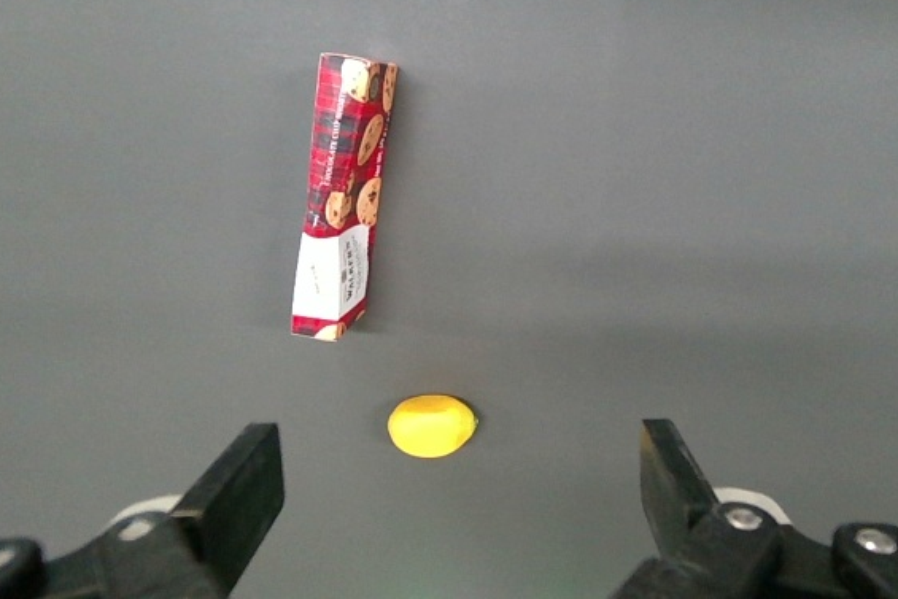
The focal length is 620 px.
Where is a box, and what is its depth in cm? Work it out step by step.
Location: (355, 94)
Endpoints: (322, 339), (359, 57)
Apparent size = sqrt((359 - 322)^2 + (339 - 57)^2) = 284 px
True size ≈ 22.8 cm
Depth = focal length * true size / apparent size = 620 * 22.8 / 284 = 49.8 cm
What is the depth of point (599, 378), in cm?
60.5
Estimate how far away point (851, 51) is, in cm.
54.5
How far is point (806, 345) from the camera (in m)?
0.602
